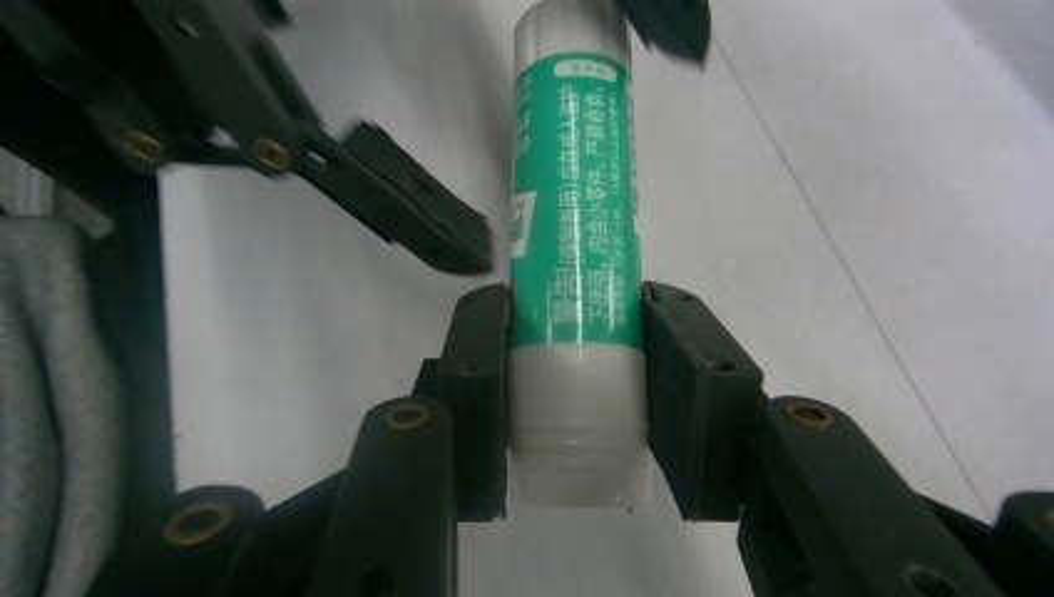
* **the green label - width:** 19 mm
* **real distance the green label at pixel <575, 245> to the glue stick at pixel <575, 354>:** 16 mm
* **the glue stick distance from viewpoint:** 76 mm
